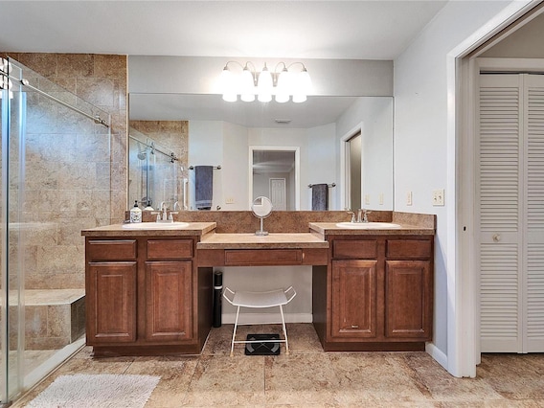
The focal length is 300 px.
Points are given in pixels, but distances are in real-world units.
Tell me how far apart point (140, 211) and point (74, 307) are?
880 mm

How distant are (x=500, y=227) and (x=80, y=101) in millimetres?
3322

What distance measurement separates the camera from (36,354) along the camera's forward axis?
1.92 metres

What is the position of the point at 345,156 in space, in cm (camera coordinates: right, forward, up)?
(65, 270, 42)

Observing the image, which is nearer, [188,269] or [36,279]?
[188,269]

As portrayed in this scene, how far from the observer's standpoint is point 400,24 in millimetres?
2131

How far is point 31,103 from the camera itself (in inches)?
80.5

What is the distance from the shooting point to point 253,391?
172 centimetres

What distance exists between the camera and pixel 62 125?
250 cm

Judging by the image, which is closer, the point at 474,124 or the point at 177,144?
the point at 474,124

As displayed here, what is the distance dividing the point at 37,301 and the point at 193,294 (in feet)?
4.13

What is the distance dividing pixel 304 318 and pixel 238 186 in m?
1.31

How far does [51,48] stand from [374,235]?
2.97 m

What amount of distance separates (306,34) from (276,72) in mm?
430

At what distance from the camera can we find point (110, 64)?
8.46ft

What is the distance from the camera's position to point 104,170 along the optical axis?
2596mm

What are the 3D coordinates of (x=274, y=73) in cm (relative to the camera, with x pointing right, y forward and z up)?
(2, 259, 113)

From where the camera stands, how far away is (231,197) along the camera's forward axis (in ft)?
8.68

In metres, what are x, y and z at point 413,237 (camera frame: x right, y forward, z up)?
(0.99, 2.11, -0.23)

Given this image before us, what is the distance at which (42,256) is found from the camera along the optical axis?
2492mm

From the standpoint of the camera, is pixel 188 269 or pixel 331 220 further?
pixel 331 220
